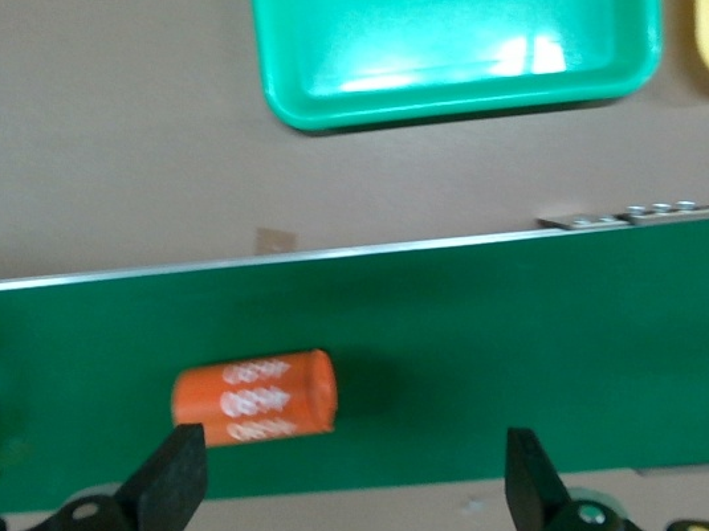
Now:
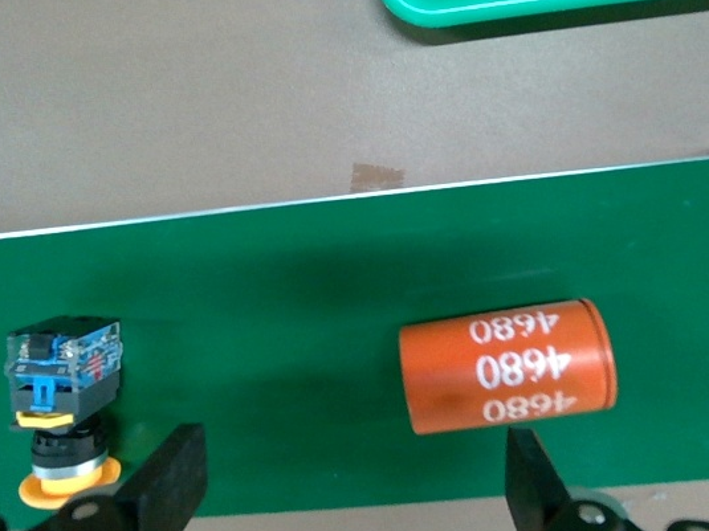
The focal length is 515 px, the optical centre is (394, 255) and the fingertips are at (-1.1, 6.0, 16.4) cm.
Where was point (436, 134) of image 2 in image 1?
[321, 206]
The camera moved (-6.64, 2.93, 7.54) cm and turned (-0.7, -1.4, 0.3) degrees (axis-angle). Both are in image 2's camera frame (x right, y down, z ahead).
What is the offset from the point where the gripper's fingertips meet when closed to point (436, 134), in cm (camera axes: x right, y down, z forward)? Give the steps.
Same point in image 1: (321, 206)
Lens distortion: small
Without the rotation = (321, 206) rotated by (0.7, 1.4, -0.3) degrees = (333, 200)
Shift in x = 333 - 436 = -103 px
Pixels from centre = 333 - 394 = -61 px
Depth = (focal length * move right - pixels from centre * move ahead) / shift = (515 * (-6.64) - (-61) * 7.54) / (-103) = (-3419.6 - (-459.94)) / (-103) = -2959.66 / (-103) = 28.7 cm
Right of the camera = (x - centre x) * depth / focal length = (436 - 394) * 28.7 / 515 = 2.3 cm
Down from the camera = (y - centre y) * depth / focal length = (134 - 255) * 28.7 / 515 = -6.7 cm
From the fingertips = (right, down, depth) - fingertips = (2.3, -6.7, 28.7) - (-1.1, 6.0, 16.4) = (3.4, -12.7, 12.3) cm
Would the fingertips close on that exact spot? no
